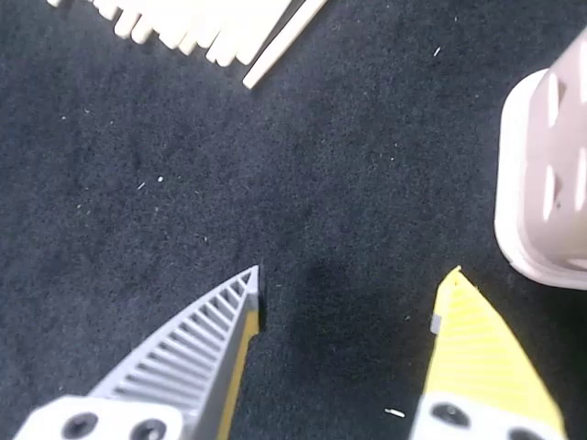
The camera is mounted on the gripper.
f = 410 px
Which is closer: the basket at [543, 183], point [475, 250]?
The basket at [543, 183]
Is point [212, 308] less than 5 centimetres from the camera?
No
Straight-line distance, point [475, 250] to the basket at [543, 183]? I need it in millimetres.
Approximately 35 millimetres
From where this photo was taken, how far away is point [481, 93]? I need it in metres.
Approximately 0.157 metres
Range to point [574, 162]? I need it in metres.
Approximately 0.104 metres
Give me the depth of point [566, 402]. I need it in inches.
Approximately 5.4 inches
